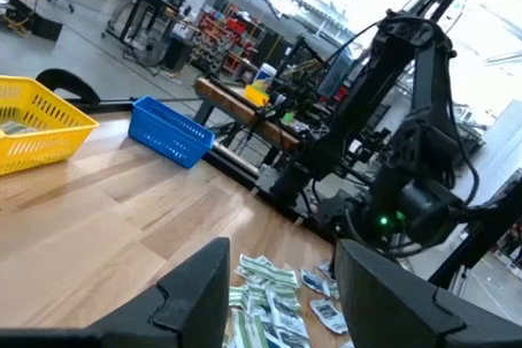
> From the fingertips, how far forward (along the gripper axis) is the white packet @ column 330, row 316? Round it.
Something like 12 inches.
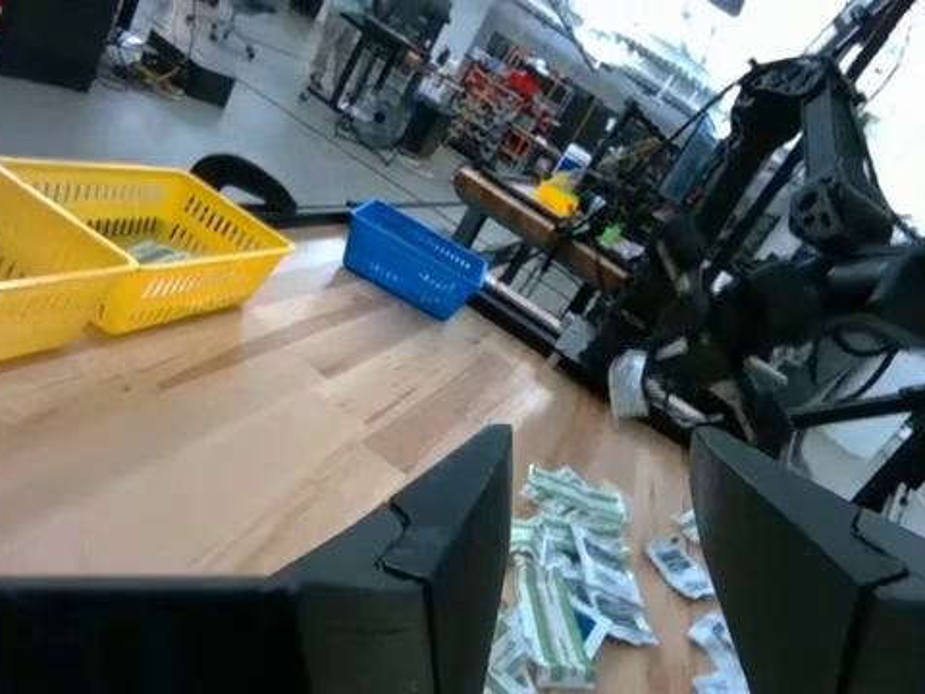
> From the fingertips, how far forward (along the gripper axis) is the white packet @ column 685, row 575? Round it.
Something like 12 inches.
